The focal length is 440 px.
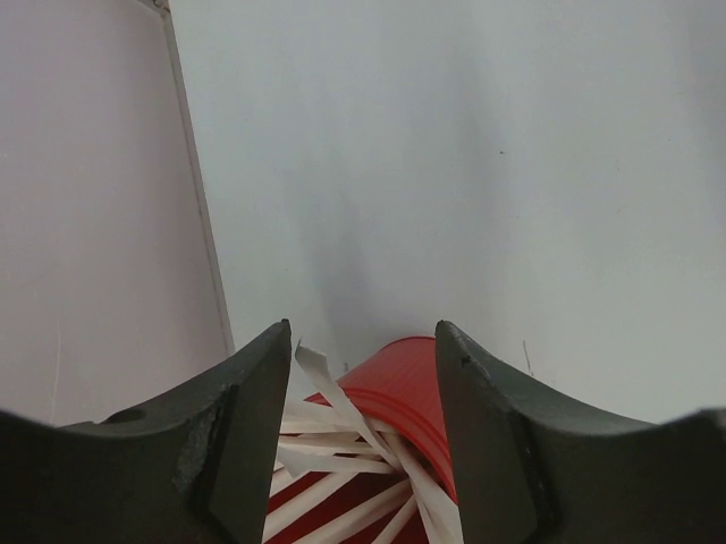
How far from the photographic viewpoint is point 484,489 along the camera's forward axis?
89 millimetres

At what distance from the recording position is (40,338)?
289mm

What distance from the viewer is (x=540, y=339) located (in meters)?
0.306

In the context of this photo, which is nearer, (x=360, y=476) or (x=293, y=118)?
(x=360, y=476)

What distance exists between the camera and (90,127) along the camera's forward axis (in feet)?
1.152

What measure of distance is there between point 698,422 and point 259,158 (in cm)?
37.8

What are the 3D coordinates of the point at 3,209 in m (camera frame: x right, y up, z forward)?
(-0.234, 0.043, 0.283)

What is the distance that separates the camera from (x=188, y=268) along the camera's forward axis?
0.422 m

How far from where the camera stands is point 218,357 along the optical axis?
43.5 centimetres

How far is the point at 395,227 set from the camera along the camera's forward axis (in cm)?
33.8

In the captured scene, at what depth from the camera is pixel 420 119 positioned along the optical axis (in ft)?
1.070

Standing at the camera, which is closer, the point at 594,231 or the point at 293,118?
the point at 594,231

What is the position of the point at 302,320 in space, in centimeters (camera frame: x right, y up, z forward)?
(-5.4, -3.7, 37.1)

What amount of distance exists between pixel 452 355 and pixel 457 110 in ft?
0.804

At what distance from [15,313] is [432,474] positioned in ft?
0.897

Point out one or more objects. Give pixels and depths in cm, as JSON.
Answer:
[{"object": "red cup", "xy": [397, 391], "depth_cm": 21.8}]

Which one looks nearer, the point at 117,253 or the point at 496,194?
the point at 496,194

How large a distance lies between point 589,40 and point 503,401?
0.295 metres
